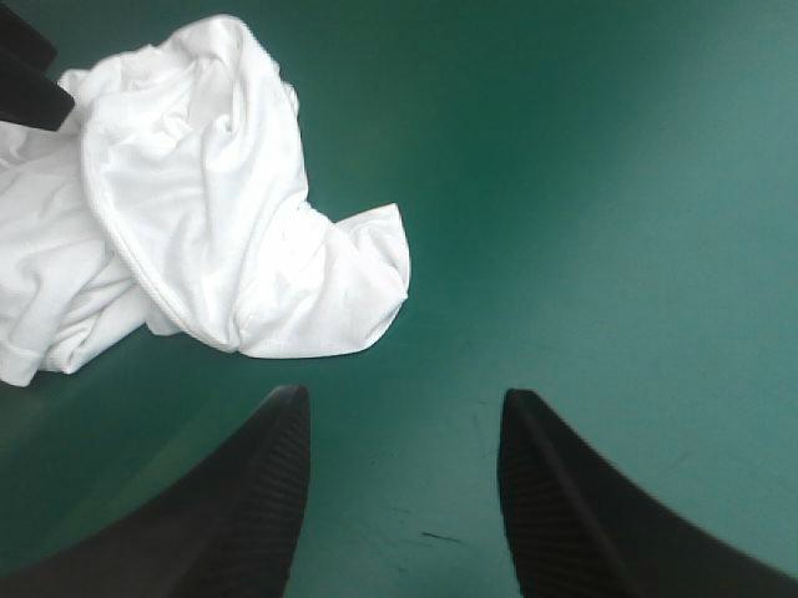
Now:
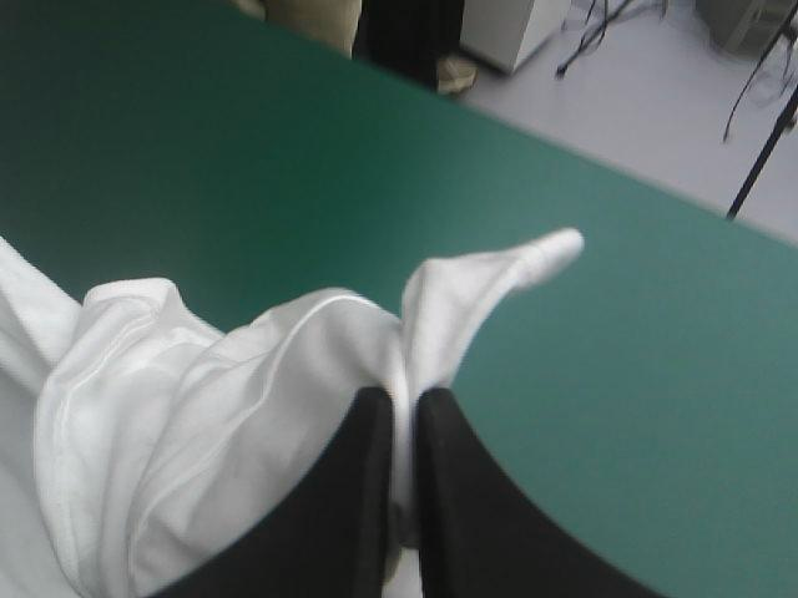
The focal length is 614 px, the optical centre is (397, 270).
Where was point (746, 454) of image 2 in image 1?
out of view
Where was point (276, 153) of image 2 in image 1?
[515, 32]
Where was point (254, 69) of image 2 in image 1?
out of view
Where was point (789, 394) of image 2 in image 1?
out of view
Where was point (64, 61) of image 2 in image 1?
out of view
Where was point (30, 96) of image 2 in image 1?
out of view
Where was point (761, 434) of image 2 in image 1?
out of view
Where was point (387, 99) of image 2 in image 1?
out of view
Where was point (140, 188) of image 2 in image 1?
[374, 68]
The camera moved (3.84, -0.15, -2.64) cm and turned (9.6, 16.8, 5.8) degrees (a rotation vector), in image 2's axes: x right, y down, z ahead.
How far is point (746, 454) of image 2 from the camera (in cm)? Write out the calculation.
Same point in image 1: out of view, so can't triangulate
Depth: about 45.1 cm
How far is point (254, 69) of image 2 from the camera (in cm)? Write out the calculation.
Same point in image 1: out of view, so can't triangulate
Depth: about 65.5 cm
